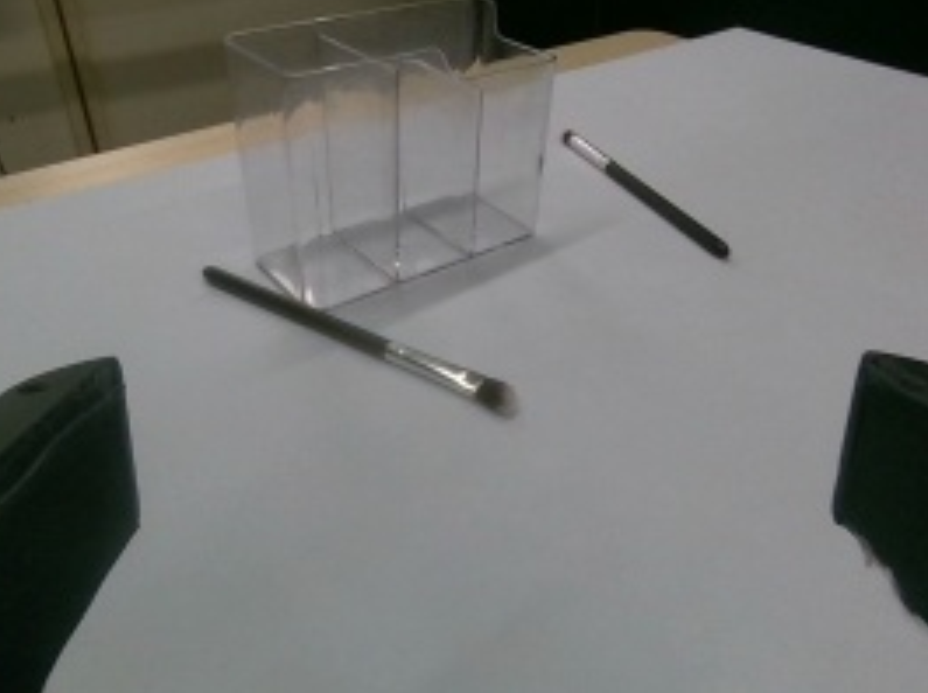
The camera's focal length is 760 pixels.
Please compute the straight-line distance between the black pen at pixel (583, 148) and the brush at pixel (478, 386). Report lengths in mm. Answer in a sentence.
The brush at pixel (478, 386) lies at a distance from the black pen at pixel (583, 148) of about 227 mm.
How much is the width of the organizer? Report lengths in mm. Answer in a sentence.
The span of the organizer from edge to edge is 130 mm.
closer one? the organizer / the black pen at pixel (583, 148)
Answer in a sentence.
Of the two, the organizer and the black pen at pixel (583, 148), the one nearest the camera is the organizer.
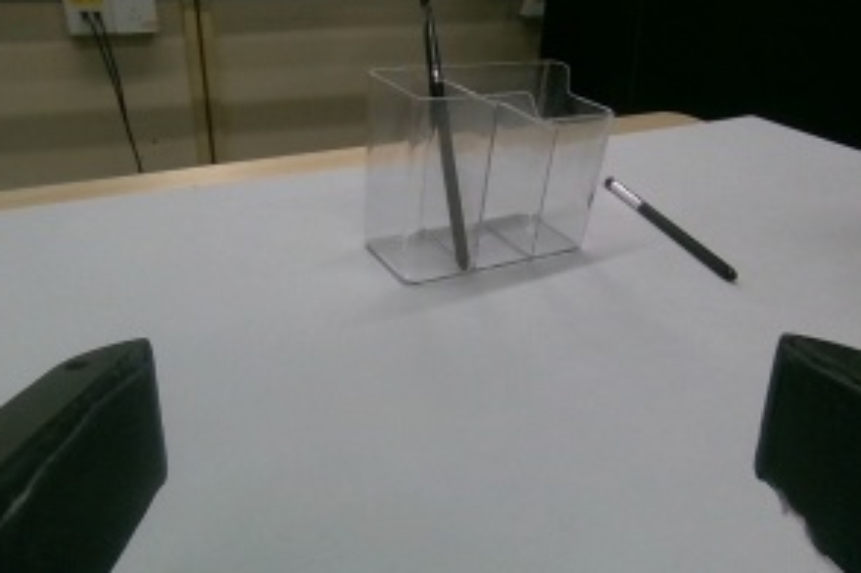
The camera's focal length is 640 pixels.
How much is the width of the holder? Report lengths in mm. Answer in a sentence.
The span of the holder from edge to edge is 132 mm.
